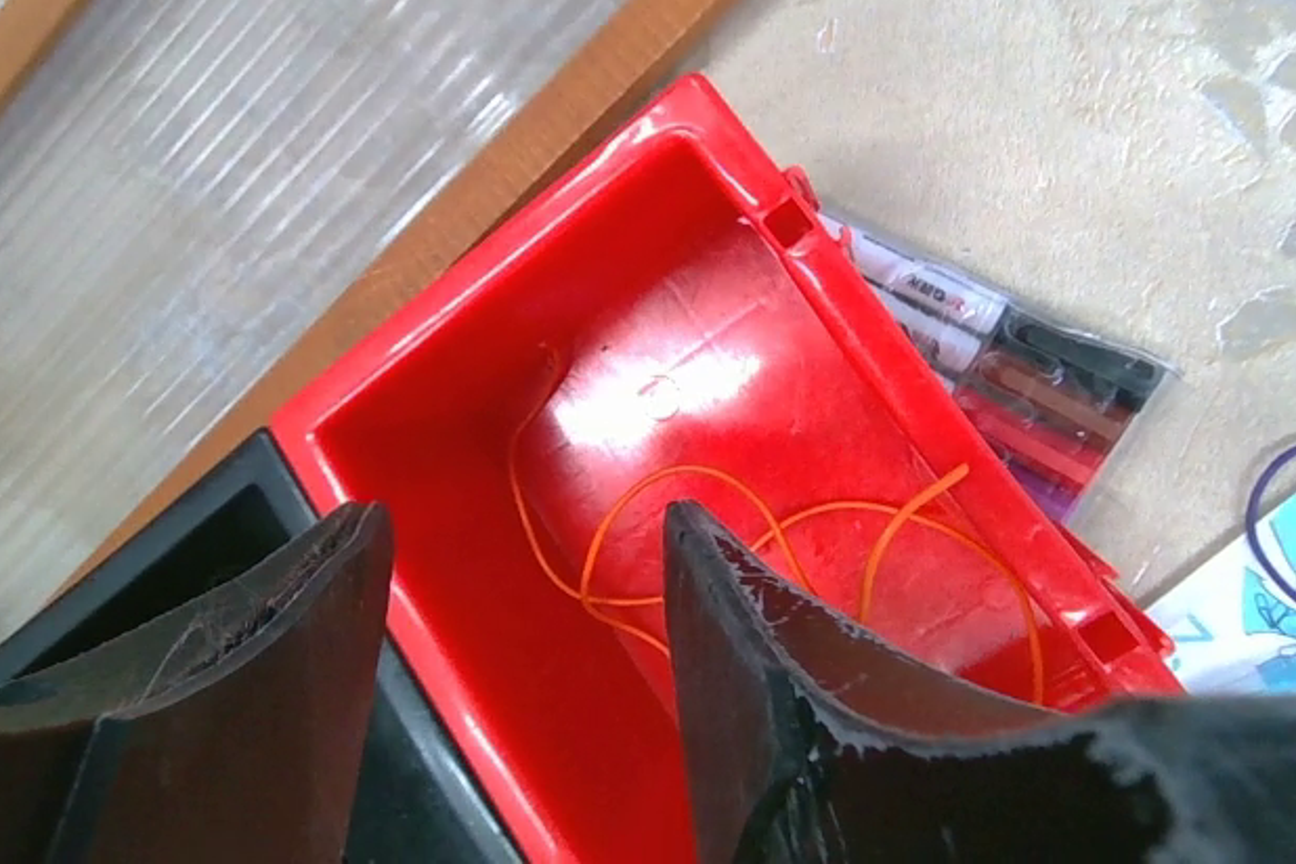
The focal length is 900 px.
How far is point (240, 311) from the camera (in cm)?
30.9
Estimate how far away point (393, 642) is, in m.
0.19
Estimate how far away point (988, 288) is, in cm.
23.1
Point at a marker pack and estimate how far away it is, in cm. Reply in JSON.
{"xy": [980, 353], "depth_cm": 23.0}
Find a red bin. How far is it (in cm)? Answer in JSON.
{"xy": [445, 487], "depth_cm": 22.6}
